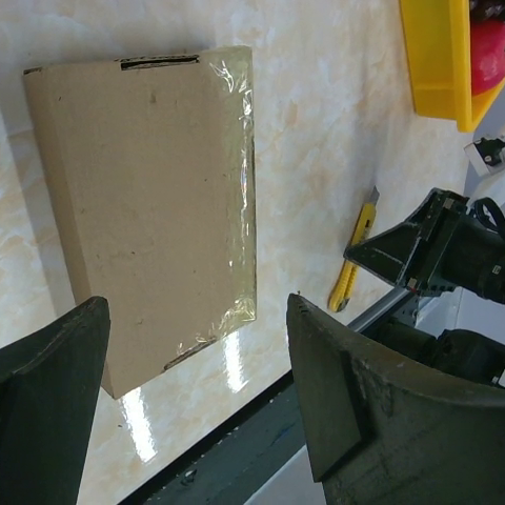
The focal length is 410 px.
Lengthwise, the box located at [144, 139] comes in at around 19.6 centimeters.
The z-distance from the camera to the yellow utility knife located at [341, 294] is 47.1 centimeters.
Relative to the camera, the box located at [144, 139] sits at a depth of 22.4 centimeters.
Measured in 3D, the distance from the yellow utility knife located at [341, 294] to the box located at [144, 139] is 33.4 centimeters.
